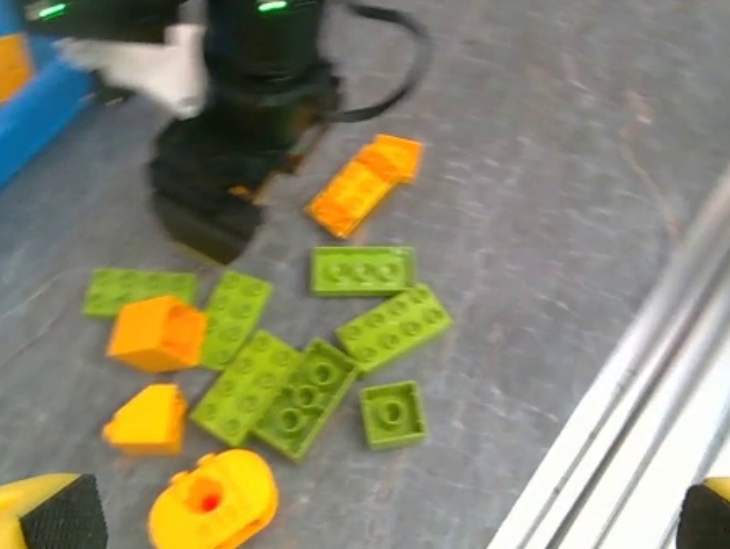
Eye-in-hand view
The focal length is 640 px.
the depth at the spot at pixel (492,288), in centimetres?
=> I'd estimate 42.5 centimetres.
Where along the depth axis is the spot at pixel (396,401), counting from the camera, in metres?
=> Its depth is about 0.365 metres.
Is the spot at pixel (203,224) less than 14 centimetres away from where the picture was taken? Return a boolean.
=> false
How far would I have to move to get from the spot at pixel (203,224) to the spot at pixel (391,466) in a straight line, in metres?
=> Around 0.171 metres, point to point.
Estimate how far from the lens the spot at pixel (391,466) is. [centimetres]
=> 36.7 centimetres from the camera.
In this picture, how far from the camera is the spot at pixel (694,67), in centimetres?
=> The depth is 53.6 centimetres.
